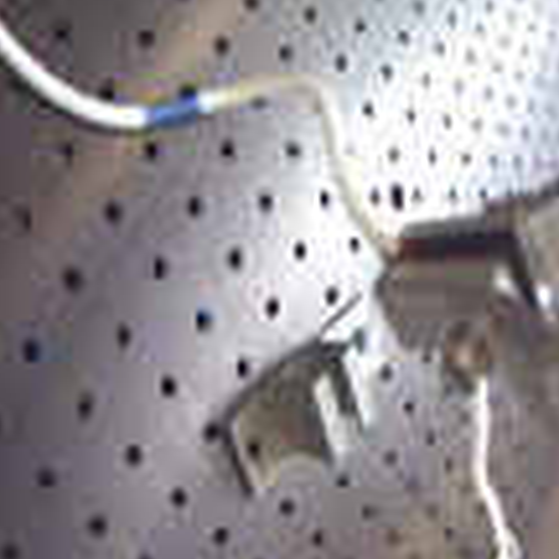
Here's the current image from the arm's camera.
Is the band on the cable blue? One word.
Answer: Yes
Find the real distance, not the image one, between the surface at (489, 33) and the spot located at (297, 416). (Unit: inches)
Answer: 10.0
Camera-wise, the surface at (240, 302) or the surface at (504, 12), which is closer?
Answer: surface at (240, 302)
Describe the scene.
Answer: A shiny metal surface covered in rows of small holes fills the view. A bent metal piece sits near the middle, with a larger grey metal part at the right. A pale cable with a coloured band curves across the top, and another thin white one hangs at the lower right.
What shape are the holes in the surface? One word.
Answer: Round
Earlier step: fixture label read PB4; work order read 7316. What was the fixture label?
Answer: It was PB4.
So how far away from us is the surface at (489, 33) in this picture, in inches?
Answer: 13.7
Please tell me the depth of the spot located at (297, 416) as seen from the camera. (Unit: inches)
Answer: 9.1
